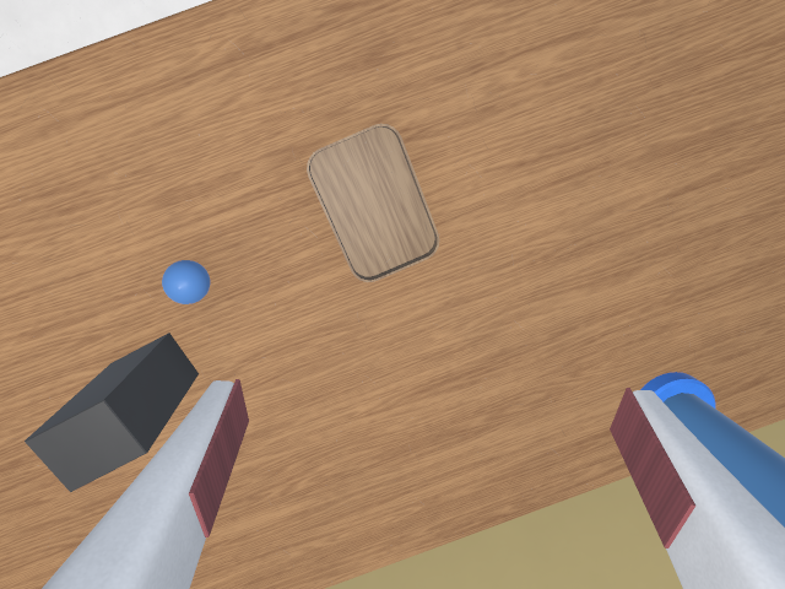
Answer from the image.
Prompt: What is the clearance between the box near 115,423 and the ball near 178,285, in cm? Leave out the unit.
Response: 4.1

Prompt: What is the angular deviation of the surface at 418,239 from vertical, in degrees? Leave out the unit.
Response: 90

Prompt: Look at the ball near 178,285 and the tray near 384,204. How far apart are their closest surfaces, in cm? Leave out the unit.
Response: 11.9

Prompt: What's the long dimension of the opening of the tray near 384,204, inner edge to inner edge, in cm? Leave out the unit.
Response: 12.5

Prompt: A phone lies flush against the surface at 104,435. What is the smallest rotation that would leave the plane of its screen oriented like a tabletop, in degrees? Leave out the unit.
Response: 0

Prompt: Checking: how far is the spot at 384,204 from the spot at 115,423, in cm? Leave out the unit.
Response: 28.0

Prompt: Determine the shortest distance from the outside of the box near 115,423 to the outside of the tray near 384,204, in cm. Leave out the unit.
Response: 18.4

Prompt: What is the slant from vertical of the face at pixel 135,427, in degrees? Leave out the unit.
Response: 1

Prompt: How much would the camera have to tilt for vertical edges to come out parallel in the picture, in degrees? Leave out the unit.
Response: 73

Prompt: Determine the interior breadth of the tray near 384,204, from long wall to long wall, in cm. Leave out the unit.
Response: 8.5

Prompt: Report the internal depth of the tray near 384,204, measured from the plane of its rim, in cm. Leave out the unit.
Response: 1.4

